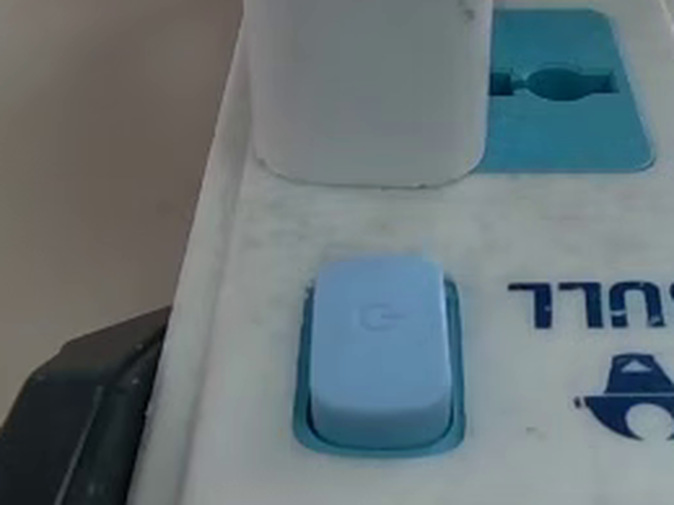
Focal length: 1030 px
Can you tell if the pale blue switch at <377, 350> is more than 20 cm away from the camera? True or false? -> false
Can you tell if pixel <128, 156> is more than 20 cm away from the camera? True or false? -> false
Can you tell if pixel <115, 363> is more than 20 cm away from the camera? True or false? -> false
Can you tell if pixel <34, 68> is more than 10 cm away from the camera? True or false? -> true
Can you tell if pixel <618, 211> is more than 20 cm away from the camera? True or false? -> false
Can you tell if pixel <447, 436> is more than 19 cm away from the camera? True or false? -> false
